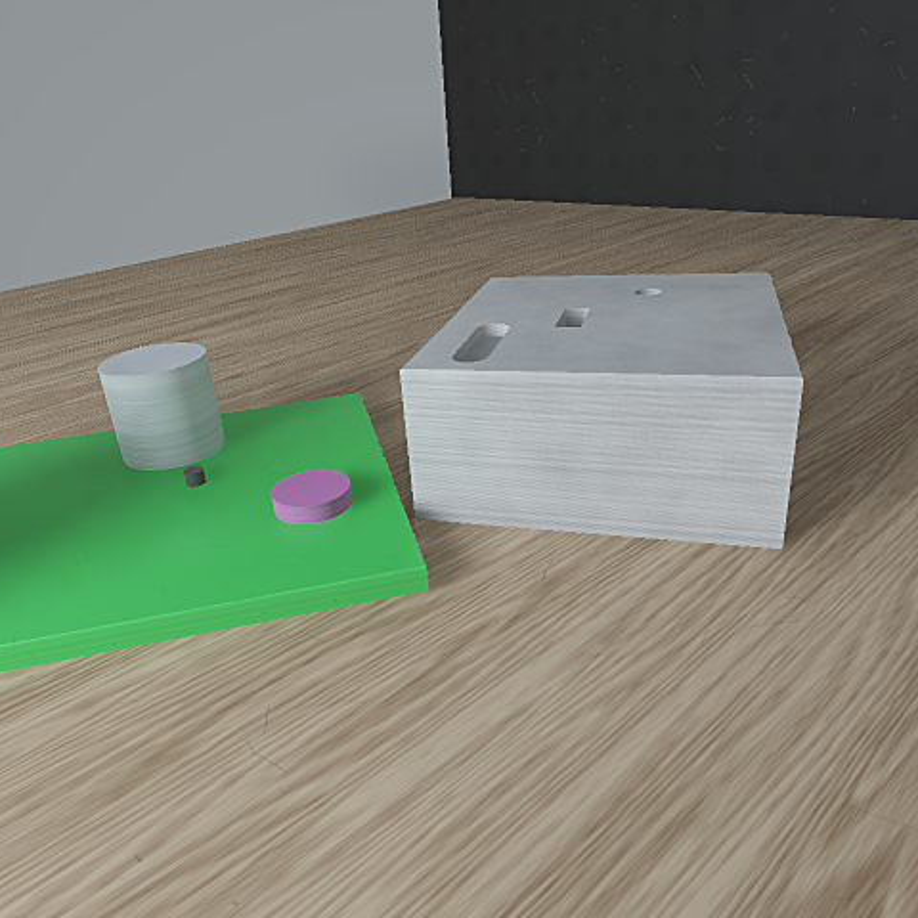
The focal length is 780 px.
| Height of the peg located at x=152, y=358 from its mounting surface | 1.7 inches |
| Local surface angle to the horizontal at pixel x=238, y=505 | 0° |
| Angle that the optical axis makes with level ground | 25° |
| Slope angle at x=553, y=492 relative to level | 90° |
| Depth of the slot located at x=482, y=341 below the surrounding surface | 0.2 inches |
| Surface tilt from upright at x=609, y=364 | 89° |
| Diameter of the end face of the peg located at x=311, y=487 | 1.2 inches |
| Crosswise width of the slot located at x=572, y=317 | 0.4 inches |
